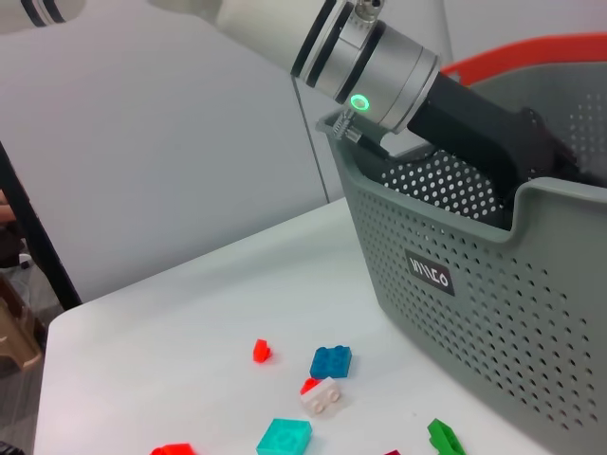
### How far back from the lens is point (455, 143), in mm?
About 429 mm.

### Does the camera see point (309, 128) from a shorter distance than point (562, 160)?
No.

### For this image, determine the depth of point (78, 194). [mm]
About 778 mm.

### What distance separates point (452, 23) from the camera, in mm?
About 825 mm.

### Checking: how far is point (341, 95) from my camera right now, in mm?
About 412 mm.

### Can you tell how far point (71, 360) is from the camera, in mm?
About 653 mm.

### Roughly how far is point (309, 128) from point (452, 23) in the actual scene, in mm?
About 251 mm.

